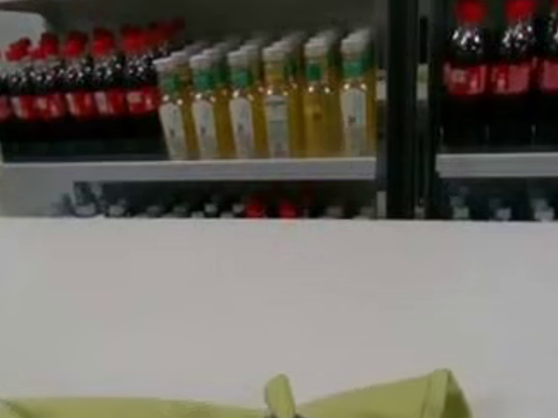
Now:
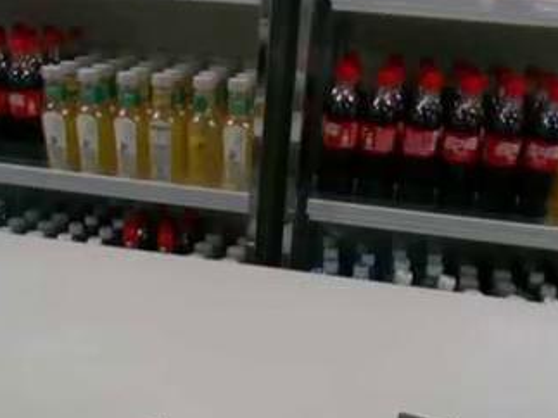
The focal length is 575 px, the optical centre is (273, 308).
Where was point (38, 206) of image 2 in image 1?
[160, 200]
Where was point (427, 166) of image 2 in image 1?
out of view
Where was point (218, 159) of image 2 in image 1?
[337, 127]
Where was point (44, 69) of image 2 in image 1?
[156, 64]
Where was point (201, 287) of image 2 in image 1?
[361, 248]
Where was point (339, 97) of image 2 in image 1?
[463, 41]
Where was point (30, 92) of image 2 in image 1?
[145, 88]
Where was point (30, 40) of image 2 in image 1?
[140, 38]
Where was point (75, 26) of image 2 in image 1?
[177, 18]
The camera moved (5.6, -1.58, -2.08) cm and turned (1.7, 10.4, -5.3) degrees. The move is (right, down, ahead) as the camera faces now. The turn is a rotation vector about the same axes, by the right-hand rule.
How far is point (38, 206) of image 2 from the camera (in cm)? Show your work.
Match in image 1: (160, 200)
Lens distortion: small
Without the rotation = (160, 200) rotated by (-1.7, -10.4, 5.3) degrees = (58, 197)
Shift in x = 58 - 38 = 20 px
Pixels from centre = 58 - 273 = -215 px
Depth = (focal length * move right - pixels from centre * move ahead) / shift = (575 * 5.6 - (-215) * (-2.08)) / 20 = (3220 - 447.2) / 20 = 2772.8 / 20 = 138.6 cm
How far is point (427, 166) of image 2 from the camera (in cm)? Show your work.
Match in image 1: out of view, so can't triangulate
Depth: about 102.2 cm
